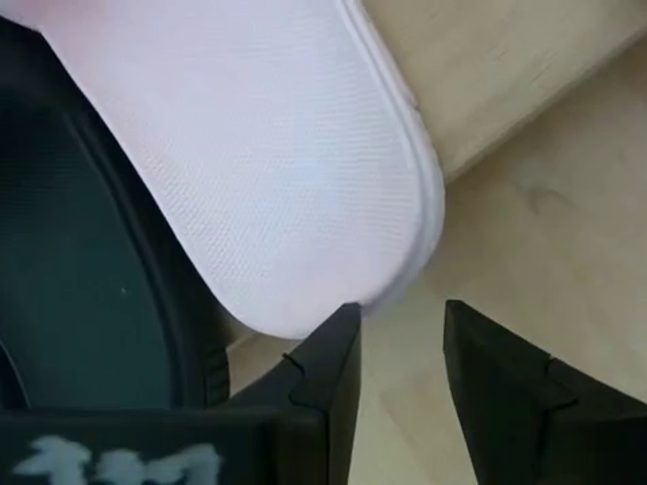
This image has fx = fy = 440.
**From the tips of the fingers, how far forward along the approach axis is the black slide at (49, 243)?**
Around 4.6 cm forward.

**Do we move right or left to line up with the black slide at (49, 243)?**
From what I can see, left.

